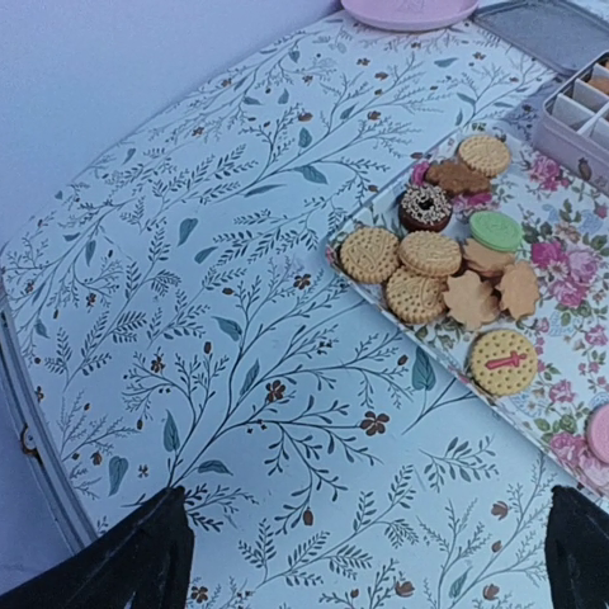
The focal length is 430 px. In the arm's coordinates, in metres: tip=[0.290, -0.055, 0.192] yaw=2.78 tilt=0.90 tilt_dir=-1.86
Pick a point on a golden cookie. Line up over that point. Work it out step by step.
Golden cookie: pixel (504, 355)
Where the gripper would land: (395, 503)
Error right in the picture ≈ 0.078 m
Error up in the picture ≈ 0.096 m
Picture right, in the arm's axes = (cos(yaw), sin(yaw)) = (cos(2.78), sin(2.78)) = (-0.935, 0.354)
Picture up, in the arm's axes = (-sin(yaw), cos(yaw)) = (-0.354, -0.935)
Move = error right × picture right + error up × picture up = 0.078 × (-0.935, 0.354) + 0.096 × (-0.354, -0.935) = (-0.107, -0.062) m
New position = tip + move = (0.290, -0.055) + (-0.107, -0.062) = (0.183, -0.117) m
Length of the move = √((-0.107)² + (-0.062)²) = 0.124 m
Lined up already (within 0.02 m)? 0.124 ≥ 0.02, so no
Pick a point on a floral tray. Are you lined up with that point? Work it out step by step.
Floral tray: pixel (603, 345)
Where the gripper would land: (395, 503)
Error right in the picture ≈ 0.160 m
Error up in the picture ≈ 0.100 m
Picture right, in the arm's axes = (cos(yaw), sin(yaw)) = (cos(2.78), sin(2.78)) = (-0.935, 0.354)
Picture up, in the arm's axes = (-sin(yaw), cos(yaw)) = (-0.354, -0.935)
Move = error right × picture right + error up × picture up = 0.160 × (-0.935, 0.354) + 0.100 × (-0.354, -0.935) = (-0.185, -0.037) m
New position = tip + move = (0.290, -0.055) + (-0.185, -0.037) = (0.105, -0.092) m
Length of the move = √((-0.185)² + (-0.037)²) = 0.189 m
Lined up (within 0.02 m)? 0.189 ≥ 0.02, so no
